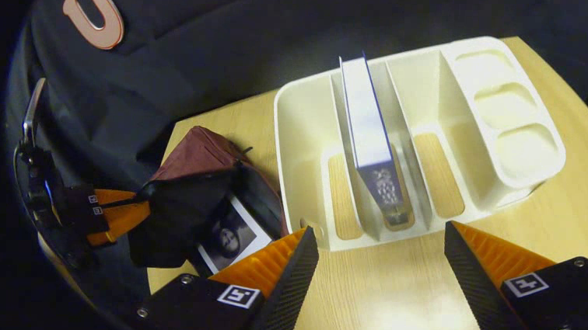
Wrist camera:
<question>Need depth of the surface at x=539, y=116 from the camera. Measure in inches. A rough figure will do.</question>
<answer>7 in</answer>
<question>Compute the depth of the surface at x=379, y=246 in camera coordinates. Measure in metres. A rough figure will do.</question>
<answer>0.35 m</answer>
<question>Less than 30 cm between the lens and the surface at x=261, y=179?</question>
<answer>No</answer>
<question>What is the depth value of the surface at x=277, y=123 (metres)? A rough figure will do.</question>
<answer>0.33 m</answer>
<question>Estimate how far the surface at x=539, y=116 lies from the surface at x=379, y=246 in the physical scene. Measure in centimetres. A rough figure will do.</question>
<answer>31 cm</answer>
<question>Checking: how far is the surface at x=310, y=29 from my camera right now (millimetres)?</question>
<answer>399 mm</answer>
